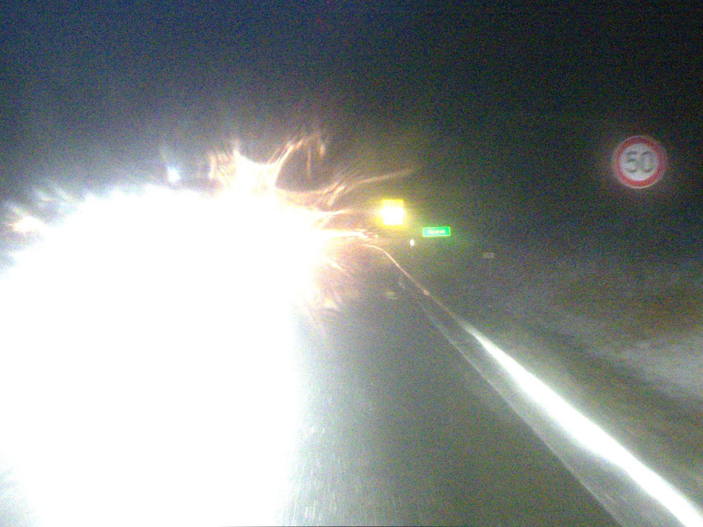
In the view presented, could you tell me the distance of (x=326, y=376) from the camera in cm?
1593

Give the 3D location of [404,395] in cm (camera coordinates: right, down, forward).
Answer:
(50, 124, 1418)

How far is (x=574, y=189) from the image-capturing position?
17231 mm

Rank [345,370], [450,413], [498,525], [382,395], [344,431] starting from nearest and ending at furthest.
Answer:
[498,525] < [344,431] < [450,413] < [382,395] < [345,370]

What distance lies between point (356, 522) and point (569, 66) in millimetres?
10248

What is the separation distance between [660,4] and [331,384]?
59.8ft

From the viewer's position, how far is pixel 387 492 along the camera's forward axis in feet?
29.2

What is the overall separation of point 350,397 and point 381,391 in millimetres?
382

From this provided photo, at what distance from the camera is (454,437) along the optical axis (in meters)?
11.2

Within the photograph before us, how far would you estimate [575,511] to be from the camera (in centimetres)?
832

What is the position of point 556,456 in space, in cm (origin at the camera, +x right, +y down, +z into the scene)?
(141, 132, 1041)

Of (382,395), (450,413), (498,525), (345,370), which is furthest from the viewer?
(345,370)

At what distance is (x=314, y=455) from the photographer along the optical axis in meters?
10.4

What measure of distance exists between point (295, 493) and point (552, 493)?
4.96 ft

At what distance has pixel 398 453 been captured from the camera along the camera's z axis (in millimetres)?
10427

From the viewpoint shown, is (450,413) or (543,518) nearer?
(543,518)

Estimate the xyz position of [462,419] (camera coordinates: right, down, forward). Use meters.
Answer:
(0.90, 1.25, 12.19)

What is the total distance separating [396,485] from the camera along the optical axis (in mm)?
9067

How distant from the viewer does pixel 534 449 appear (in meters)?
10.6

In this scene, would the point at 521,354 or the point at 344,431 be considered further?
the point at 521,354

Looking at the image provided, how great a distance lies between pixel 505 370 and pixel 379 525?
360 inches

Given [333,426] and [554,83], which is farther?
[554,83]

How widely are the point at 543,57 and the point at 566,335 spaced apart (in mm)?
5404
